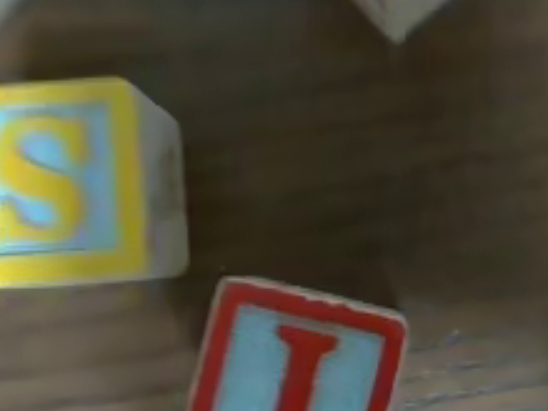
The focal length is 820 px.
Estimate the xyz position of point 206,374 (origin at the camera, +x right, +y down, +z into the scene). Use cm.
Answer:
(-1.0, 2.6, 12.4)

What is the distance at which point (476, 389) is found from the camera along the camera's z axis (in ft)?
0.483

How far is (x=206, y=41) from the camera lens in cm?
16.0

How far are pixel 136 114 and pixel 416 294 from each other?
0.195ft

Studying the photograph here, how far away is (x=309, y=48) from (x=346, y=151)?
0.82 inches

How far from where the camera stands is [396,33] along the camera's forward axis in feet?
0.498

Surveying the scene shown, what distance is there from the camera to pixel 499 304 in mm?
148

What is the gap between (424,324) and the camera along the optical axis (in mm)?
150

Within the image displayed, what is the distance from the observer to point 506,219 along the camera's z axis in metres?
0.150

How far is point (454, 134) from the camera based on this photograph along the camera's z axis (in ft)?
0.501

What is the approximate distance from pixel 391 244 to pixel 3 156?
0.220 ft

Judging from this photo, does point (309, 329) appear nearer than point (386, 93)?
Yes

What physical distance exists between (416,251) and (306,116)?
0.033 metres

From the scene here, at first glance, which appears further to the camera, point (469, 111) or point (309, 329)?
point (469, 111)

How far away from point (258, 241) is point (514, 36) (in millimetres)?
62

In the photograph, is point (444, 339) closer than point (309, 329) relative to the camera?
No

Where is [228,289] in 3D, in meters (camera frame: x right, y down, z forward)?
(-0.006, 0.013, 0.125)

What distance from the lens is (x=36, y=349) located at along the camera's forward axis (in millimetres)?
158

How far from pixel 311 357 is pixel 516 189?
0.055 metres

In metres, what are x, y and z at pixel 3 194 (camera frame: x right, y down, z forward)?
(-0.040, -0.001, 0.131)

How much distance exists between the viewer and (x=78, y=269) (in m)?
0.128
